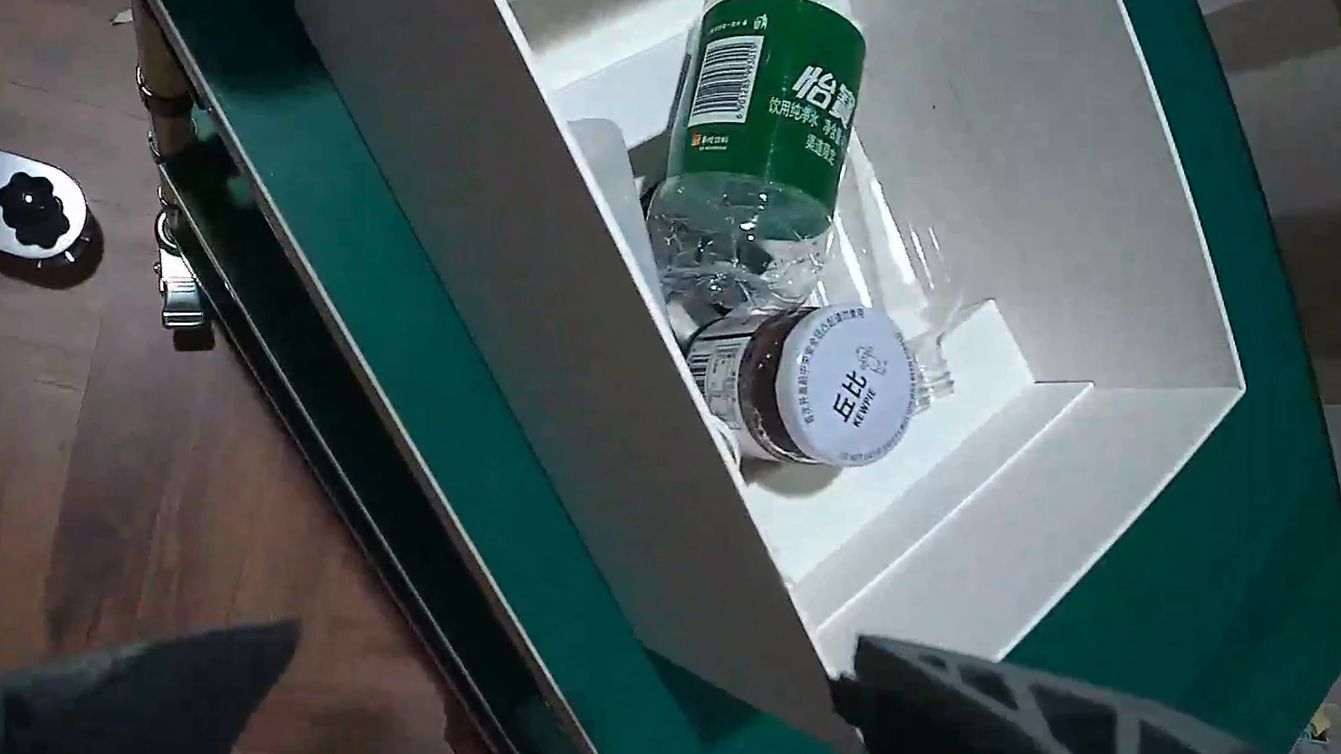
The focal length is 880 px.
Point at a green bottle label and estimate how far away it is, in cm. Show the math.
Position in the image: (766, 97)
Edges: (682, 74), (855, 111)
Size in the image = √((855 - 682)² + (111 - 74)²) = 177 px
Actual size ≈ 6.0 cm
Depth = focal length · actual size / size in the image = 880 · 6.0 / 177 = 29.8 cm
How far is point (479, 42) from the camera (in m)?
0.208
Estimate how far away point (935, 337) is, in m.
0.389
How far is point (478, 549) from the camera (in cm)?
34.2
